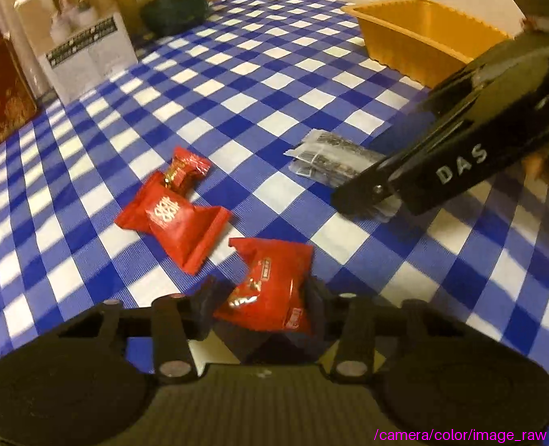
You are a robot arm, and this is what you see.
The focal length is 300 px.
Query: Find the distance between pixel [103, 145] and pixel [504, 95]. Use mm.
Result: 327mm.
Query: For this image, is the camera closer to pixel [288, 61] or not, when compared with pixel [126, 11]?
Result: Yep.
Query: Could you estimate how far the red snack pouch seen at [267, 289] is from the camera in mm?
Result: 136mm.
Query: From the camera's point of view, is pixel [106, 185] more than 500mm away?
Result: Nope.
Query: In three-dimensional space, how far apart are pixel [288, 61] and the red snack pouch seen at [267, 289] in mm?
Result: 297mm.
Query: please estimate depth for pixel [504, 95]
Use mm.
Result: 79mm.
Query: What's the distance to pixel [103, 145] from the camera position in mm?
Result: 270mm.
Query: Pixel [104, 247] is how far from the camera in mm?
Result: 196mm.
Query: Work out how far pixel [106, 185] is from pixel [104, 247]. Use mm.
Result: 69mm.
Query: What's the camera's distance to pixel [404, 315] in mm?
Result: 86mm.
